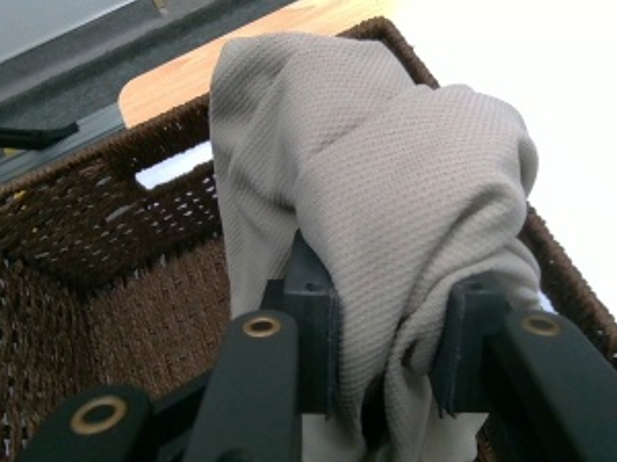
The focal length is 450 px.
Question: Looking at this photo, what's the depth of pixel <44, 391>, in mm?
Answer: Maybe 245 mm.

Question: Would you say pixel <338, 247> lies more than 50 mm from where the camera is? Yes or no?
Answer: yes

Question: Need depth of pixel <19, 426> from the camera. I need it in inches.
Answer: About 8.6 in from the camera.

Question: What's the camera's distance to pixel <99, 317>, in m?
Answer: 0.321 m from the camera.

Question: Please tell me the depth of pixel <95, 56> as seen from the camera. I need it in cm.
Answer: Maybe 132.5 cm.

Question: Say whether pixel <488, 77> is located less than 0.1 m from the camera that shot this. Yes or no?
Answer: no

